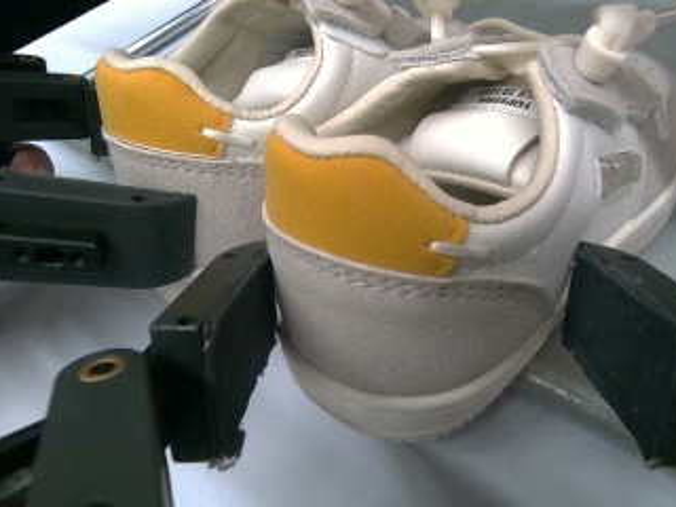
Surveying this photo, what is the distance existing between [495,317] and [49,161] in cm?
16.3

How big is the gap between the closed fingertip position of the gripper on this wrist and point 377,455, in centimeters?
4.8

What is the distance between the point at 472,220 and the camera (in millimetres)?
67

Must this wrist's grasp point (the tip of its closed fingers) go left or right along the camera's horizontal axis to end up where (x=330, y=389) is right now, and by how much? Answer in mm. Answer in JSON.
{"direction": "left", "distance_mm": 19}

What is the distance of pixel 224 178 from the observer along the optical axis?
0.109m

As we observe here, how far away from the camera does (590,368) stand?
3.14 inches

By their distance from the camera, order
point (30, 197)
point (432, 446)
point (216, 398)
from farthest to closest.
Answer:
point (432, 446), point (30, 197), point (216, 398)

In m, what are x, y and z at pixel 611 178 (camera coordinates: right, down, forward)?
(0.052, -0.014, 0.082)

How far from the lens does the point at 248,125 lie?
0.105 meters

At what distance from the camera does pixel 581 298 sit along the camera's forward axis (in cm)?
8.1

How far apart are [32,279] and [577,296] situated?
112mm

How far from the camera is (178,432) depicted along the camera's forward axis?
0.069 meters

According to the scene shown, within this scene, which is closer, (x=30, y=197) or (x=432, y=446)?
(x=30, y=197)

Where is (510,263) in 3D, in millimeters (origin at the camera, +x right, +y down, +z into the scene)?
(28, 2, 73)

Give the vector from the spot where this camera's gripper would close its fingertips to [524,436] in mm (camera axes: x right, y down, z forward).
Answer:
(30, 40, 2)

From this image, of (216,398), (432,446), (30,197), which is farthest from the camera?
(432,446)

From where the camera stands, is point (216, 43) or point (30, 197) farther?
point (216, 43)

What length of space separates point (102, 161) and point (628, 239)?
238 millimetres

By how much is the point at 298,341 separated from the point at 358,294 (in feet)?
0.069

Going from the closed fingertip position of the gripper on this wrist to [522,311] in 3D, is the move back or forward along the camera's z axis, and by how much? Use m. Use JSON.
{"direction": "back", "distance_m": 0.032}

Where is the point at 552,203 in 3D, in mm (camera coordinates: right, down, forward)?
(35, -8, 71)

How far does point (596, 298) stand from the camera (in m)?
0.077

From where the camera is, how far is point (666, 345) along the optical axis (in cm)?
6.2

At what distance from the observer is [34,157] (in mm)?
162

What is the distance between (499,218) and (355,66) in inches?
1.90

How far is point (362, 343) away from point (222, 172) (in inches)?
2.13

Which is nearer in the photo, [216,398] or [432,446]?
[216,398]
